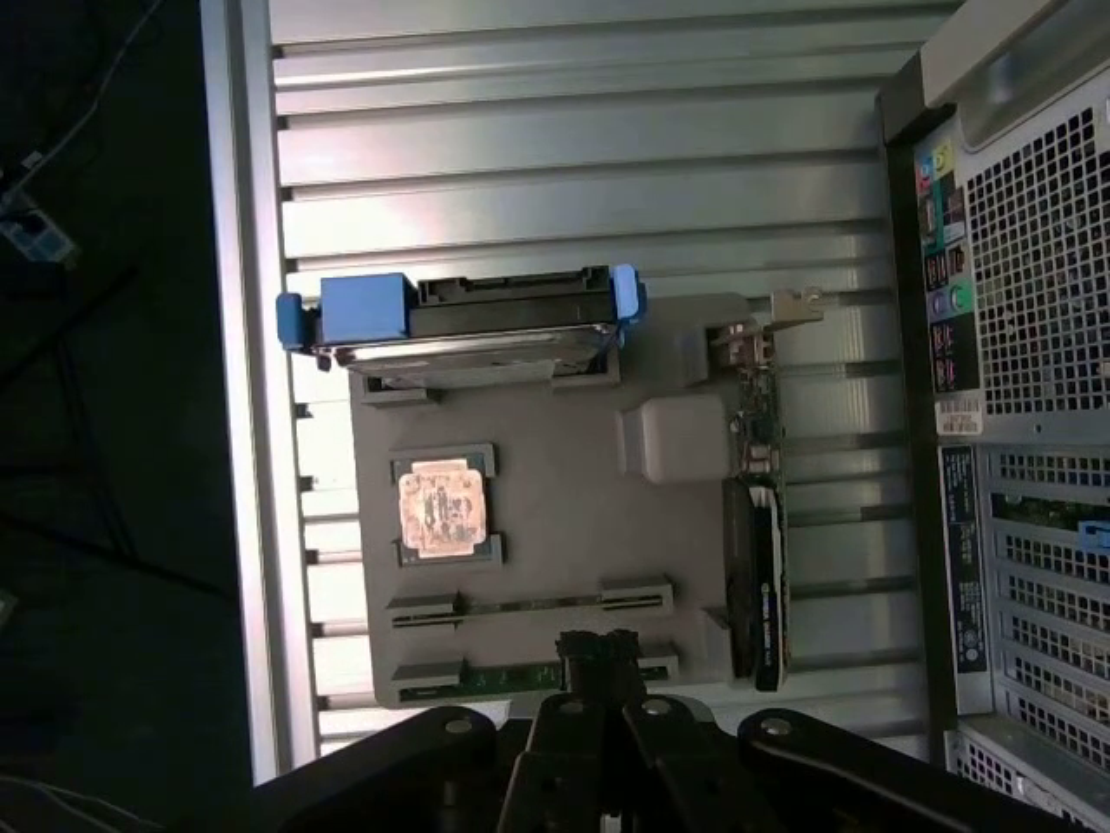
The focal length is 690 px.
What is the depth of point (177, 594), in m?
1.201
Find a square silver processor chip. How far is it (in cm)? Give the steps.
Location: (441, 495)
Edges: (439, 459), (446, 556)
Apparent size = √((446 − 439)² + (556 − 459)²) = 97 px
Real size ≈ 5.0 cm
Distance from the camera = focal length × real size ÷ apparent size = 690 × 5.0 ÷ 97 = 35.6 cm
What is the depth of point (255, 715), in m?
0.368
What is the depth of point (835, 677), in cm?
37.2
